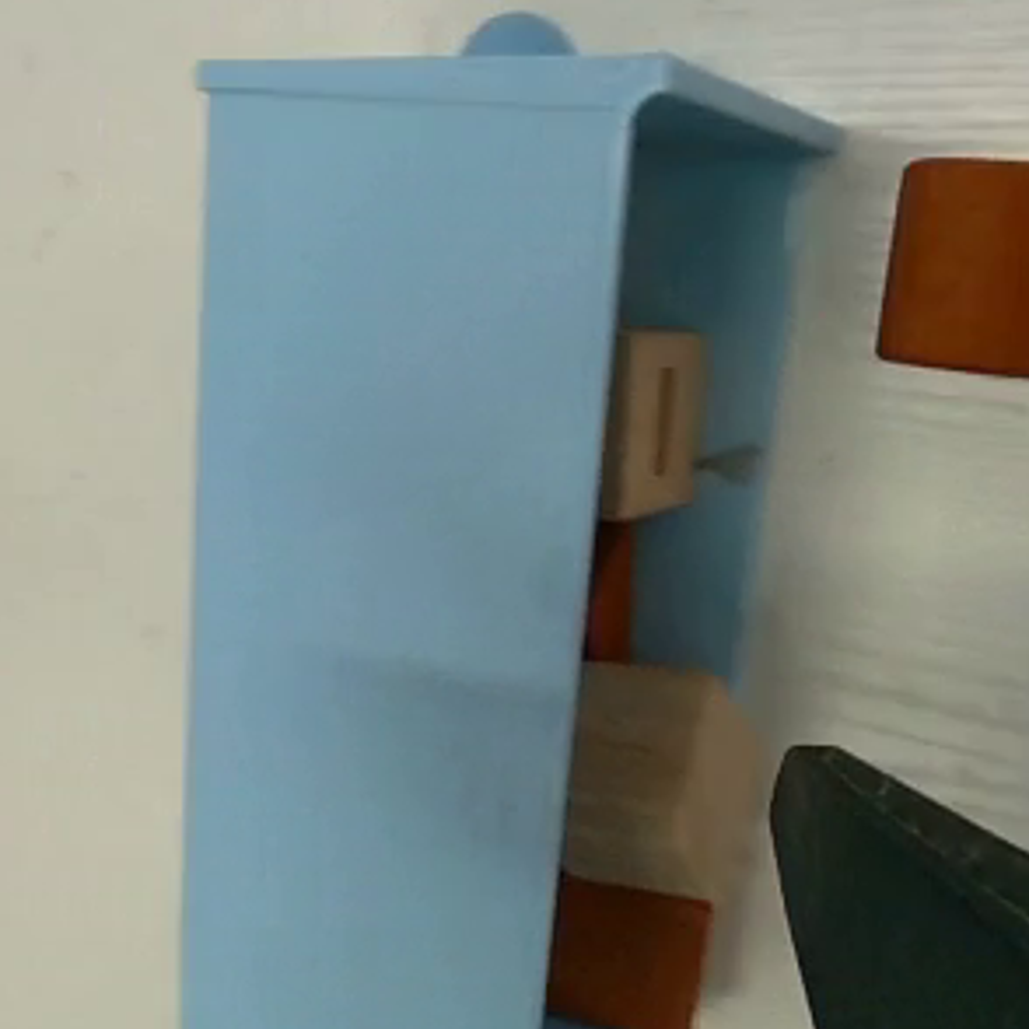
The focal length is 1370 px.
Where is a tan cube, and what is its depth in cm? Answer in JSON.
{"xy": [656, 407], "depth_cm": 22.2}
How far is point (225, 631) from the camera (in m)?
0.217
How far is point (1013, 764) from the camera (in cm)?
23.2
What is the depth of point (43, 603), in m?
0.338
